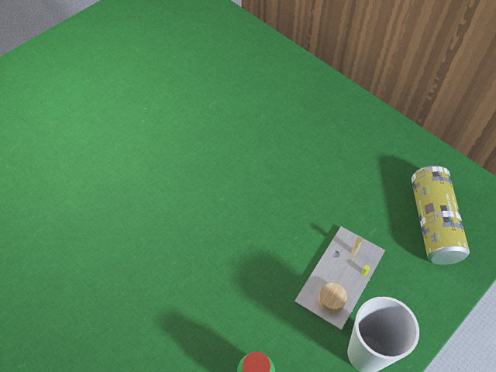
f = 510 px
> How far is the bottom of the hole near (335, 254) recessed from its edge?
about 0.4 cm
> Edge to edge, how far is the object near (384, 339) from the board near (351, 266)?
about 1.6 cm
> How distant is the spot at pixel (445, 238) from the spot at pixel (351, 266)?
about 12.7 cm
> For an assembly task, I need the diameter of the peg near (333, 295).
about 3.5 cm
